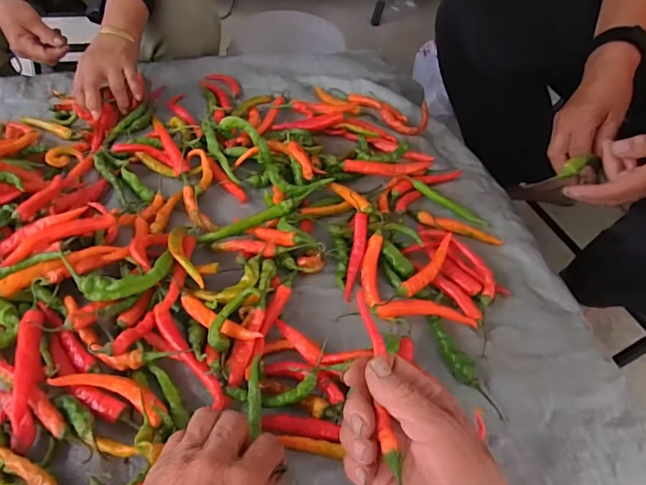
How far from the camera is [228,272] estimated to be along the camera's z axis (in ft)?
1.64

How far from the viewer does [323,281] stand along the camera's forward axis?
503mm

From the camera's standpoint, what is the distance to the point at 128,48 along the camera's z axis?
0.67 meters

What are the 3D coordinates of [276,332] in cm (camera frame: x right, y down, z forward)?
(-4.5, 8.6, 45.1)

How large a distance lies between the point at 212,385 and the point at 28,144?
17.50 inches

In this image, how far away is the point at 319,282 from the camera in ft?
1.64

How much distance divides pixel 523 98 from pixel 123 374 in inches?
30.25

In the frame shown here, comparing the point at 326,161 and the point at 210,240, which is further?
the point at 326,161

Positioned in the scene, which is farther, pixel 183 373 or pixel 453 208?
pixel 453 208

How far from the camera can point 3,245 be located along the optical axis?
45.9cm

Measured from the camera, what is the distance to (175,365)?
1.385 feet

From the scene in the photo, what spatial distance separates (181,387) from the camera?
0.41 m

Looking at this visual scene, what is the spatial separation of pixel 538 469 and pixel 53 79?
2.807 ft

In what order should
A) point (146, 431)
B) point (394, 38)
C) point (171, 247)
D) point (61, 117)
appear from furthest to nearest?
point (394, 38) → point (61, 117) → point (171, 247) → point (146, 431)

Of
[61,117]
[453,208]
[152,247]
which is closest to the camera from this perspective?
[152,247]

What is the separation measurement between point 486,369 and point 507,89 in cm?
58.4

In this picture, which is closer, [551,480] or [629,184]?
[551,480]

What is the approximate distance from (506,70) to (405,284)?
54.3 centimetres

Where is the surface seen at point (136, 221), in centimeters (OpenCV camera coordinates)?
(-21.0, -2.4, 52.4)

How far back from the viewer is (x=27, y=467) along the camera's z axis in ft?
1.06

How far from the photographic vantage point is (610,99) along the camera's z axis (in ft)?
1.91

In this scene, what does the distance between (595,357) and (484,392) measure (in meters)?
0.13

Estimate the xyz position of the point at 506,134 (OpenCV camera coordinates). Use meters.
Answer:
(0.335, -0.197, 0.867)
